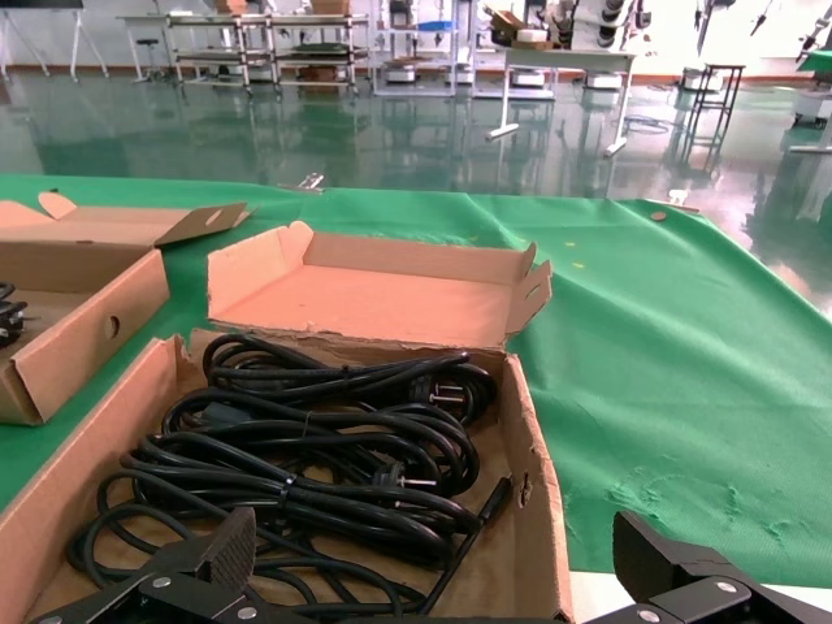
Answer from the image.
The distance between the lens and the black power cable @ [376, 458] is 292 millimetres.
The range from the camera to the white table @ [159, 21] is 4865 millimetres.
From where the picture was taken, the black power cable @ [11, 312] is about 411 millimetres away.
